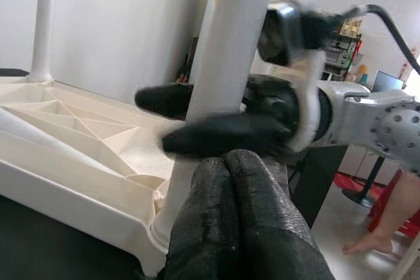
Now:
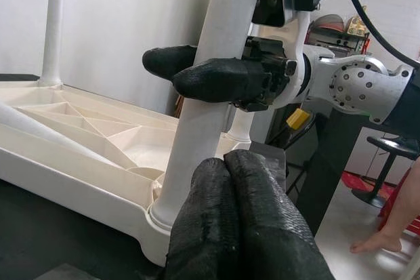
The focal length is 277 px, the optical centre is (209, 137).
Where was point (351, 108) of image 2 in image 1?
moved
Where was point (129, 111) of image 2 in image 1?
[124, 110]
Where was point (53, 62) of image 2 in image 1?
[43, 56]
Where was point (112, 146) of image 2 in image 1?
[109, 149]
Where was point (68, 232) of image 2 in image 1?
[60, 247]
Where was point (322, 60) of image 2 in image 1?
moved
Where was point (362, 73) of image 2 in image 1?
moved
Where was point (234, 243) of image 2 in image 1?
on the gripper
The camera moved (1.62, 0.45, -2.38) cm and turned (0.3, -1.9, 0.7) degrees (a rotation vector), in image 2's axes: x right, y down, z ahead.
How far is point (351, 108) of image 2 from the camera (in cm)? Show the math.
Match in image 1: it moved, so can't triangulate
Depth: about 28.7 cm
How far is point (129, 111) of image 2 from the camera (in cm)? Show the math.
Match in image 1: (124, 110)
Lens distortion: small
Without the rotation = (124, 110) rotated by (-0.3, 1.9, -0.7) degrees = (134, 113)
Disparity in x = 134 - 129 = 5 px, too small to triangulate
Depth: about 54.0 cm
